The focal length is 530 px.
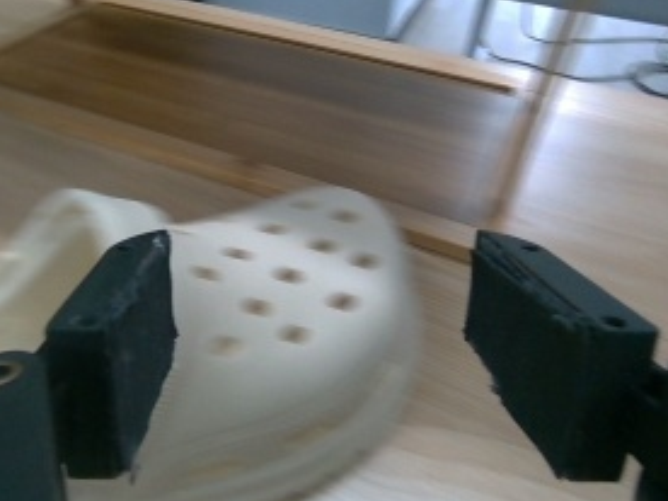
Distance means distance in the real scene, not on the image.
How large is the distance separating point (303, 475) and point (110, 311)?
0.15 metres

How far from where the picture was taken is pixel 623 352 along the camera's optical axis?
0.07m

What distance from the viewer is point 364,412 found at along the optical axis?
209 mm

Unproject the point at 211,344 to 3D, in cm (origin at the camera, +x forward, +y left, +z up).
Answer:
(16.4, 3.9, -3.0)

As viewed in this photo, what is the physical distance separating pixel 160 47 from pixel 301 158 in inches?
8.25

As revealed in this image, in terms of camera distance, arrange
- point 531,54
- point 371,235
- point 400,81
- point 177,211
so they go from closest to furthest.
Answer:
point 371,235 → point 177,211 → point 400,81 → point 531,54

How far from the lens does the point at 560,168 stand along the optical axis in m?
0.38

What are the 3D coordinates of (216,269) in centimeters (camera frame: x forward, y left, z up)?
(18.4, 4.2, -0.7)

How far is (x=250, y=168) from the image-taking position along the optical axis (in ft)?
1.09

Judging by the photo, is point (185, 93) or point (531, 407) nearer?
point (531, 407)

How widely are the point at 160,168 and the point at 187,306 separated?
201mm

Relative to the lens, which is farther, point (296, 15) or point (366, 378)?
point (296, 15)

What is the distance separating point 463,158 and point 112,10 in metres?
0.39

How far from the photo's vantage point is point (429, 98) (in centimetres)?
42.3

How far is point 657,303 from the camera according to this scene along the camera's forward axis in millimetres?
298

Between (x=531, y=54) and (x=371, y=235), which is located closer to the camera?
(x=371, y=235)

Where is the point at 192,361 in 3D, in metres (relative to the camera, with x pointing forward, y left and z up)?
(0.159, 0.044, -0.034)

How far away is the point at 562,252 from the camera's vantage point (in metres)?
0.32

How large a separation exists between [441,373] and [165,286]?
18.5cm

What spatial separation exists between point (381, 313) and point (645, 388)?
4.90 inches

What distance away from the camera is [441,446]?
228 mm

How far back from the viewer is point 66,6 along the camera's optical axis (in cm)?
50.5

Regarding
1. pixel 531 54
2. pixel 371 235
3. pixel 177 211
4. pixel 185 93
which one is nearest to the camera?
pixel 371 235
